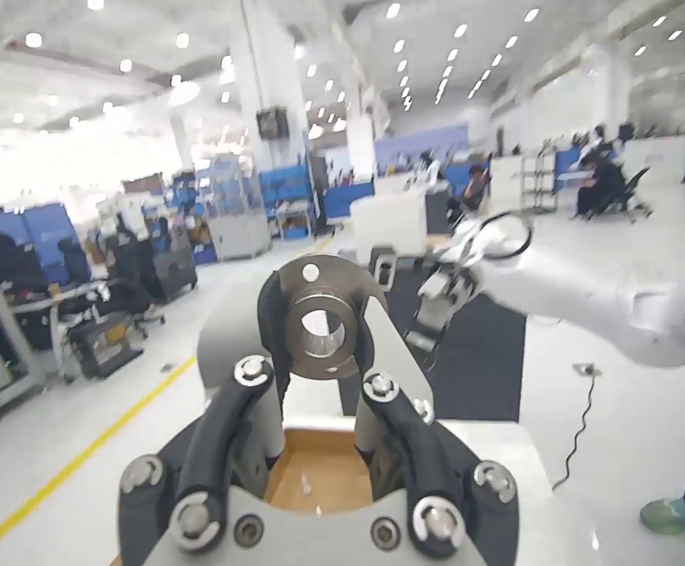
the steel flanged hub at (321,294) distance from viewpoint:
0.12 metres
distance camera to the spot at (434,435):
0.08 metres
closer to viewer the spot at (252,74) vs the spot at (157,105):
the spot at (252,74)
the spot at (161,292) vs the spot at (455,404) farther:
the spot at (161,292)
estimated depth of the spot at (536,68):
6.70 metres
the spot at (646,329) observed depth:
0.48 metres
estimated 3D distance, the spot at (646,329) to the steel flanged hub at (321,294):
0.59 metres
